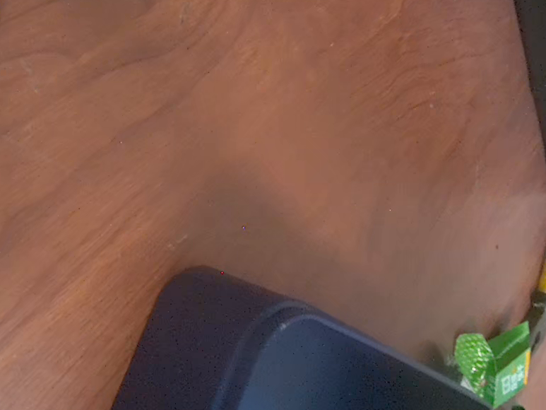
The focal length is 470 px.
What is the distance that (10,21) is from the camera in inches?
5.43

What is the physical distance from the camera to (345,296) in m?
0.264

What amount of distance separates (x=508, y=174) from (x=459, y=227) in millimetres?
70

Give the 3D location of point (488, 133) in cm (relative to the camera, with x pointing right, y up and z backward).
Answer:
(14.2, 4.5, -34.7)

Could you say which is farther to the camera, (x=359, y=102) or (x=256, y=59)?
(x=359, y=102)

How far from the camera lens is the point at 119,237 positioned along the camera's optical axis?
0.560ft

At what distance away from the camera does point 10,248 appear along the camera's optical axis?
14.5 cm

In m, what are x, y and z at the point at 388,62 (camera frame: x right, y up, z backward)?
(0.059, 0.071, -0.266)

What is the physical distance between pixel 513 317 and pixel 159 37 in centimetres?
35.7

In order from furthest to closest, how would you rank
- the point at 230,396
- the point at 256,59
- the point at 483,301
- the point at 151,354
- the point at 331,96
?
1. the point at 483,301
2. the point at 331,96
3. the point at 256,59
4. the point at 151,354
5. the point at 230,396

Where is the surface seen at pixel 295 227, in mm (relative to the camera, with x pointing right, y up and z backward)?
(9, -11, -232)

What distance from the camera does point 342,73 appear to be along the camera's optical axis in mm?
242

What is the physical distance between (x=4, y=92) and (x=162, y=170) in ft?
0.202

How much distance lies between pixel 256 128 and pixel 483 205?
21.1cm

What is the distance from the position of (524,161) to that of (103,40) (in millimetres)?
336

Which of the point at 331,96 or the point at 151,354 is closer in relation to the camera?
the point at 151,354

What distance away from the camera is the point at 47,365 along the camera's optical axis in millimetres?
158

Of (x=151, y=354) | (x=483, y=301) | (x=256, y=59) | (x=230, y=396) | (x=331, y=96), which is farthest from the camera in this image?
(x=483, y=301)

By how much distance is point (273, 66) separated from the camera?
0.212m

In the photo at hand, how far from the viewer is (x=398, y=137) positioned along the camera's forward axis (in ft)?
0.916

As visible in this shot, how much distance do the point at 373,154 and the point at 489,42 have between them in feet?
0.433

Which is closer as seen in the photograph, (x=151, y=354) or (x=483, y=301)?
(x=151, y=354)

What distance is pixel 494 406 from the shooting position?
363 mm
